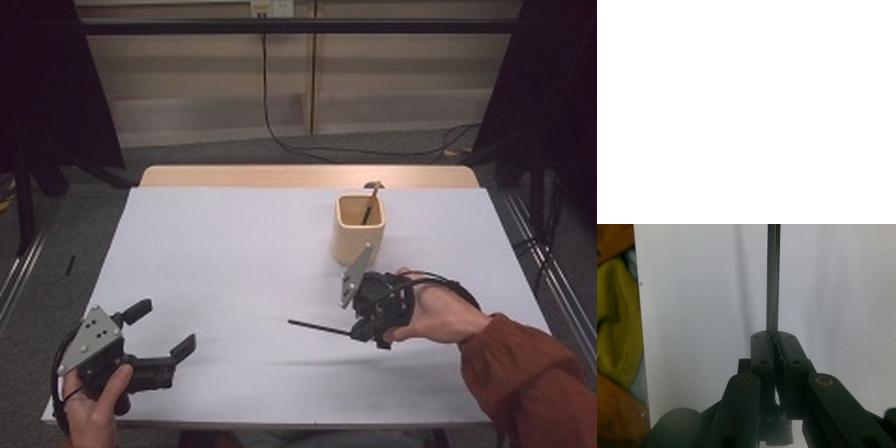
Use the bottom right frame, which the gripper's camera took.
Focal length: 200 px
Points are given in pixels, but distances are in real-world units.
The segment joining the point at (864, 339) and the point at (818, 417) has a length of 13.3 cm.
Between the point at (613, 393) and the point at (864, 339), the one more in the foreground is the point at (864, 339).
From the camera, the point at (605, 310) is more distant than the point at (818, 417) by 17.3 cm.
In terms of distance to the camera, between the point at (608, 275) and the point at (825, 334) the larger belongs to the point at (608, 275).
The distance of the point at (627, 407) from the point at (605, 310) is about 11.5 cm.
The estimated depth of the point at (627, 407) from the camera is 24.2 cm.
